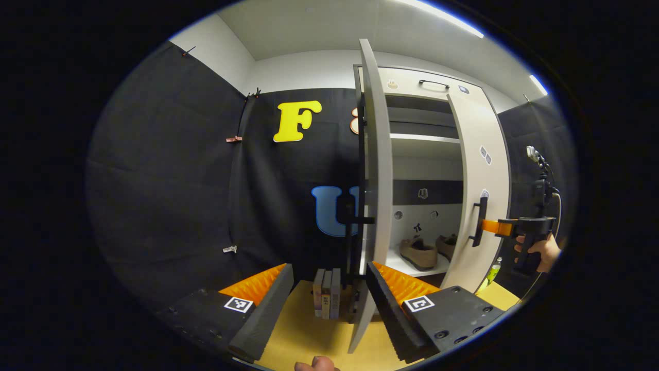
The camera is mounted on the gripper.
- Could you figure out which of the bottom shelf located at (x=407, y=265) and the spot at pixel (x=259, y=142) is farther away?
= spot at pixel (x=259, y=142)
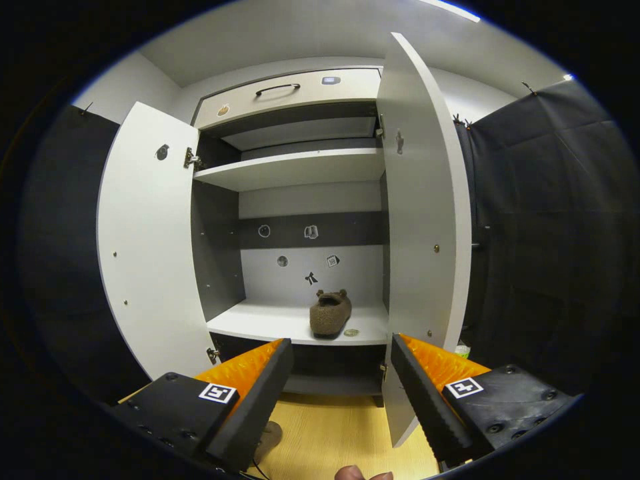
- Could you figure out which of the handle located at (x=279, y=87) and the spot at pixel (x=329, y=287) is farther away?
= spot at pixel (x=329, y=287)
